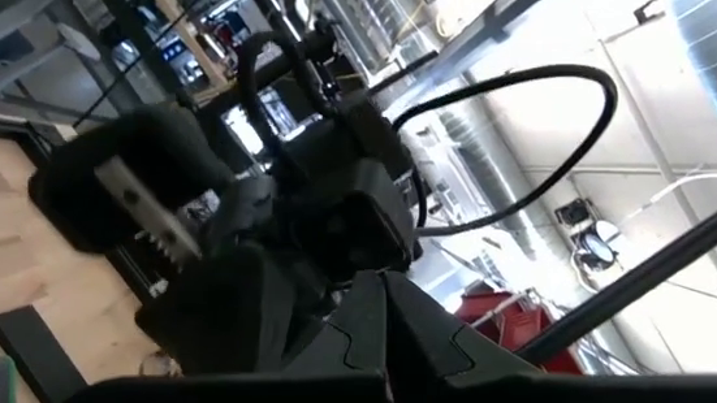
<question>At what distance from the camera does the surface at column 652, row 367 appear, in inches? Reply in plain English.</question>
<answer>Along the camera's viewing axis, the surface at column 652, row 367 is 161 in out.</answer>
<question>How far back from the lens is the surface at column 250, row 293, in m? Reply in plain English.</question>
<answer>The surface at column 250, row 293 is at a depth of 0.16 m.</answer>
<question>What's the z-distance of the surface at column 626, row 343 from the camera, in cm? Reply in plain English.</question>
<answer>Along the camera's viewing axis, the surface at column 626, row 343 is 429 cm out.</answer>
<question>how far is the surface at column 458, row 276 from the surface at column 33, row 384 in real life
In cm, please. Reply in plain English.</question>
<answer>The surface at column 33, row 384 and the surface at column 458, row 276 are 466 cm apart.</answer>
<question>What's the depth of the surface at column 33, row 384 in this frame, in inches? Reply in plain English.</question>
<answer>The z-distance from the camera to the surface at column 33, row 384 is 15 in.</answer>
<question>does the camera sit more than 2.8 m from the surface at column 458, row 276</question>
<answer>Yes.</answer>
